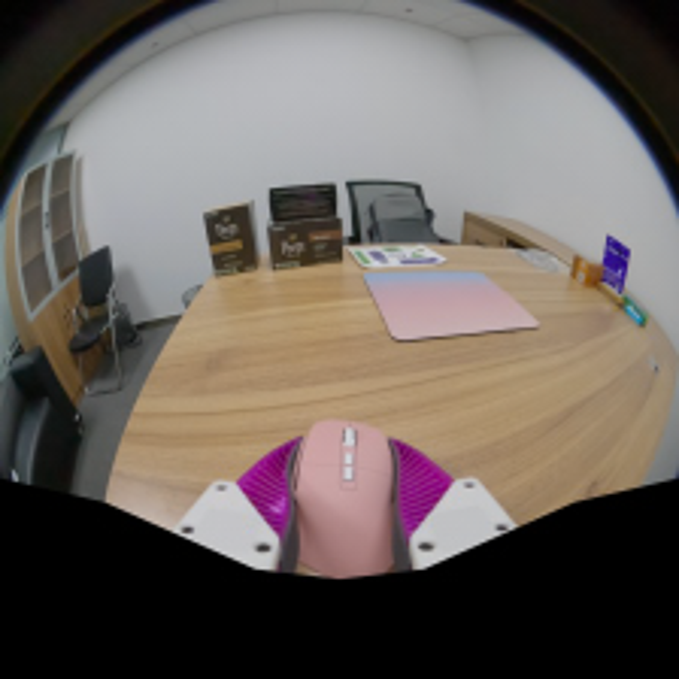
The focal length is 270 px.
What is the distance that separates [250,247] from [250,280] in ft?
0.246

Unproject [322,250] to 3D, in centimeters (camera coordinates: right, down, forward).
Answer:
(-3.5, -18.2, 52.5)

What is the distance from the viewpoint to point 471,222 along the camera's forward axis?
4.265 feet

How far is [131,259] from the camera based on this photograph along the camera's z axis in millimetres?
1469

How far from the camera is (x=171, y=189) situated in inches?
50.59

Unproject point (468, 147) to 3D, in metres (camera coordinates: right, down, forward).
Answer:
(0.936, -1.398, 1.363)

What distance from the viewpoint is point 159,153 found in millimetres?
1094

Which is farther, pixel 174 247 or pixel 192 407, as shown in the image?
pixel 174 247

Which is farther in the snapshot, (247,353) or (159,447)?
(247,353)

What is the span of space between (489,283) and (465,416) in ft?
1.151

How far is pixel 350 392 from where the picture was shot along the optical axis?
25.5cm

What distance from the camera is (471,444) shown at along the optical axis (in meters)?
0.196

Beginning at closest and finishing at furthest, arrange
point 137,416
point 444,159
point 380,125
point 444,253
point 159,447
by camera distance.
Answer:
point 159,447
point 137,416
point 444,253
point 380,125
point 444,159

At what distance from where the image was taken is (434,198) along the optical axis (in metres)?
1.602

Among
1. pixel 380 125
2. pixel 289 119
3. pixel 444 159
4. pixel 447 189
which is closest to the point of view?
pixel 289 119

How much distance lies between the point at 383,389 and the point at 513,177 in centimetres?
231.4

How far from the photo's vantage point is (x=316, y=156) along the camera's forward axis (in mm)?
1366

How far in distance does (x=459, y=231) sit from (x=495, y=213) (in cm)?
39.8

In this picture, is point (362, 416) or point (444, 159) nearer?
point (362, 416)

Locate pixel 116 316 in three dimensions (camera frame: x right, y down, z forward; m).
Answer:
(-1.667, -0.164, 1.431)

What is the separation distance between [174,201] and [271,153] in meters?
0.728

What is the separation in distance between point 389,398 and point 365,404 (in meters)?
0.025

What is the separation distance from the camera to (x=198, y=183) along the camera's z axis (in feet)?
4.323
